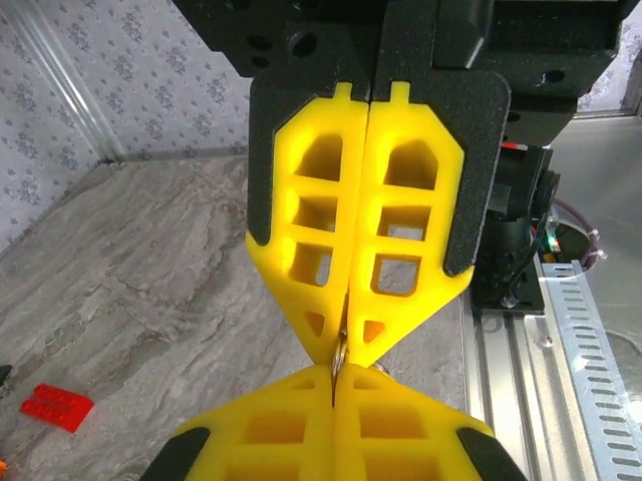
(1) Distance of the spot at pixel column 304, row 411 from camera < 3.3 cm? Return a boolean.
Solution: False
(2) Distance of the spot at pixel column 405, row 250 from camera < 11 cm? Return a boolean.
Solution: True
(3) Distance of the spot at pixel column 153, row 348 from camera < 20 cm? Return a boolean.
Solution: False
